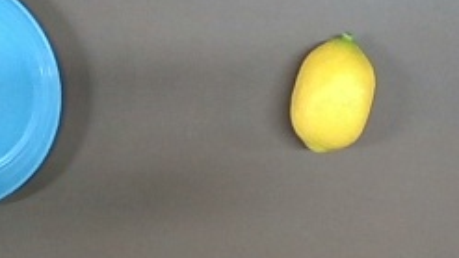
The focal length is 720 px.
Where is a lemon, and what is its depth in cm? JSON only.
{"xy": [331, 93], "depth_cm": 51.0}
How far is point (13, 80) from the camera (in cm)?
58.1
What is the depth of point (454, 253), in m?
0.61
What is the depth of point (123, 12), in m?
0.58
